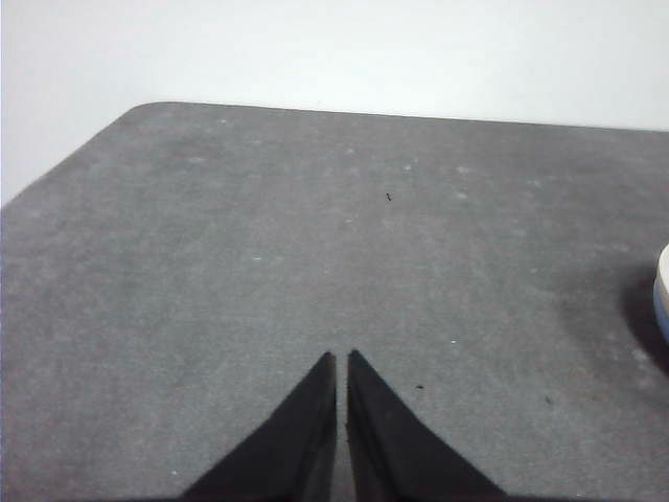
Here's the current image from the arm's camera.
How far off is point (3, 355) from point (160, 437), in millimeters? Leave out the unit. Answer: 117
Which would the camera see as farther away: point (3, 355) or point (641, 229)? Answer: point (641, 229)
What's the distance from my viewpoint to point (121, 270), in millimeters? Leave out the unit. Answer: 350
